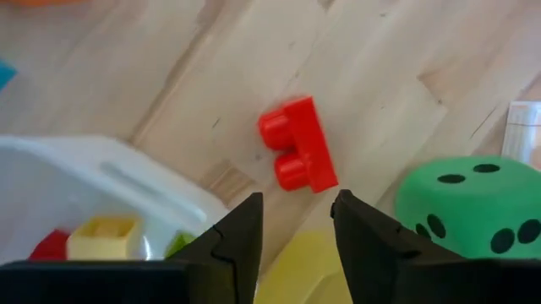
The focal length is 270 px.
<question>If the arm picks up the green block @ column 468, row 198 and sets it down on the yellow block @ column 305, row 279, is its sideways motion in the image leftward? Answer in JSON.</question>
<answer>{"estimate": "yes"}</answer>
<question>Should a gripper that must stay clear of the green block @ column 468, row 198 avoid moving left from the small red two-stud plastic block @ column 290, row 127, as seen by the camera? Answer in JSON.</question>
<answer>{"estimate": "no"}</answer>
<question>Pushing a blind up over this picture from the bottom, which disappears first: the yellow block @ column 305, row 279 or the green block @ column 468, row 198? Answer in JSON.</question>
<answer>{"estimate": "the yellow block"}</answer>
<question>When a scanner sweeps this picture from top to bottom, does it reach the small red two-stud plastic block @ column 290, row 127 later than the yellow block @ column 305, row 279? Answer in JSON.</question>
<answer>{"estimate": "no"}</answer>
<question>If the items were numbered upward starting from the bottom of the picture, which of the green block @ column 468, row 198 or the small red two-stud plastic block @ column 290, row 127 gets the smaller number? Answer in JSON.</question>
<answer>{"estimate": "the green block"}</answer>
